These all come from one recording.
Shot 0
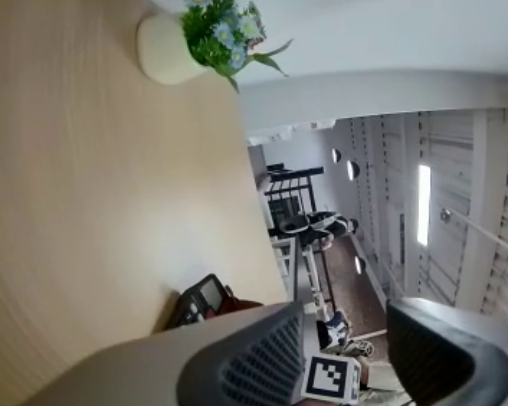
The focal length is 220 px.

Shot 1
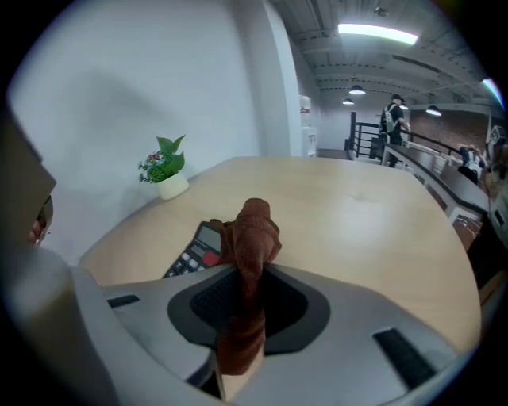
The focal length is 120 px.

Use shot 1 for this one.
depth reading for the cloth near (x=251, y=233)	3.9 in
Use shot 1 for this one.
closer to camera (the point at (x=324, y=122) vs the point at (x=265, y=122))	the point at (x=265, y=122)
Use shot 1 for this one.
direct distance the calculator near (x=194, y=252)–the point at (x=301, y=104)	78.7 in
